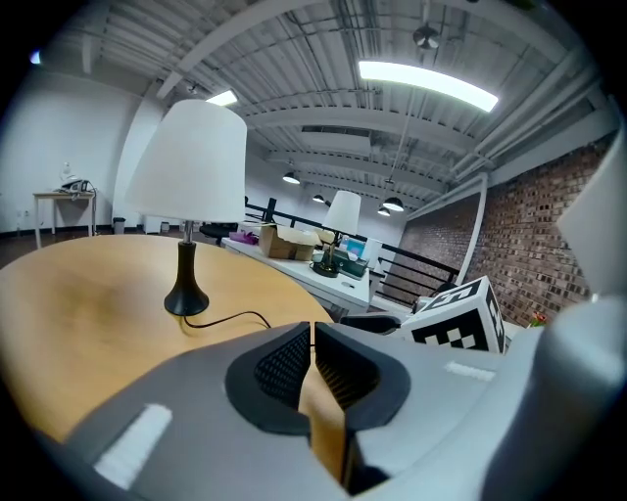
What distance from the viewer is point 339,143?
2.54m

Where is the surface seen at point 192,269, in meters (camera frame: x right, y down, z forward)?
(-0.235, 0.041, 0.243)

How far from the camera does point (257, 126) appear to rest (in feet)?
8.31

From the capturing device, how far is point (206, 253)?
0.54m

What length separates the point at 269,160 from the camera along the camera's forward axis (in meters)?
4.61

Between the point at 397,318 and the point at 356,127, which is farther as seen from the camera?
the point at 356,127

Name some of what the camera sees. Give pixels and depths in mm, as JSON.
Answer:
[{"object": "lamp", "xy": [189, 165], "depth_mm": 137}]

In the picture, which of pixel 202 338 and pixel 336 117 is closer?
pixel 202 338

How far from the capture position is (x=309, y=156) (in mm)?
3999

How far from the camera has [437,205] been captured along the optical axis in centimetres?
302.8

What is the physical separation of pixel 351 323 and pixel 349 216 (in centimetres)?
47.0

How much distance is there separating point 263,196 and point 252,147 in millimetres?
1691

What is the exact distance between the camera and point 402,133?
164.2cm

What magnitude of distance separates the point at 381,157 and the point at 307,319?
3932 millimetres

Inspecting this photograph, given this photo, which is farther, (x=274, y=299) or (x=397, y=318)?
(x=274, y=299)

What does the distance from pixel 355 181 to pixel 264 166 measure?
10.310 feet

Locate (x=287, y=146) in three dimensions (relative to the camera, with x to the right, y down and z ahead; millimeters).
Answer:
(-741, -3106, 3908)

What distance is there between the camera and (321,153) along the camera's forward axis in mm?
3817
